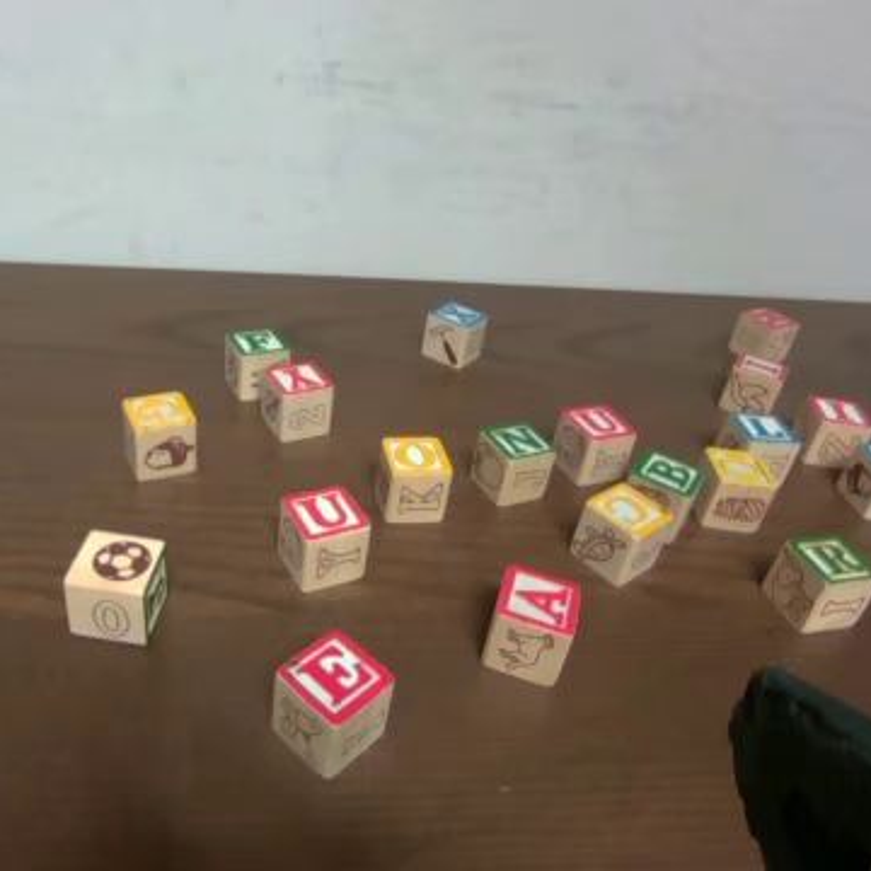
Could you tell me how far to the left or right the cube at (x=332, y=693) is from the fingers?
Left 0.004 metres.
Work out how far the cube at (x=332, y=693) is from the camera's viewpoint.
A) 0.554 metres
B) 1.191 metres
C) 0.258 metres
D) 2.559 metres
C) 0.258 metres
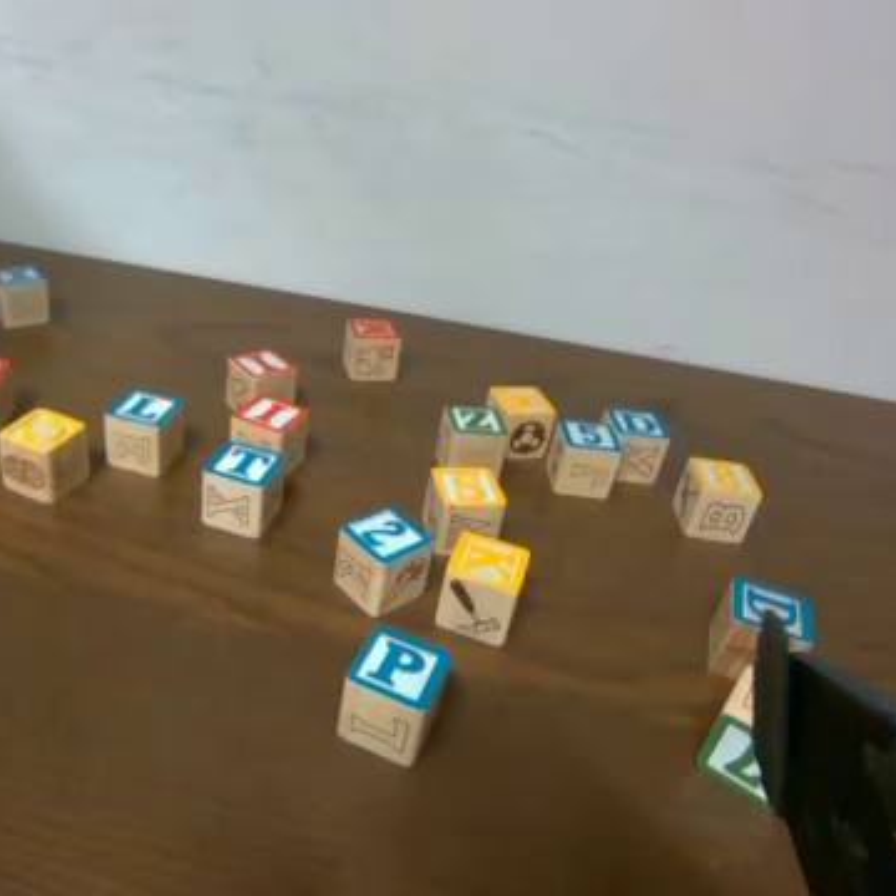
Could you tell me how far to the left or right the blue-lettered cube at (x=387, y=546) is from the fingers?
Right 0.016 metres.
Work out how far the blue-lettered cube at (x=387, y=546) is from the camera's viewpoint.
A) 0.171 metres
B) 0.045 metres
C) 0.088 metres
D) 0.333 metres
D) 0.333 metres
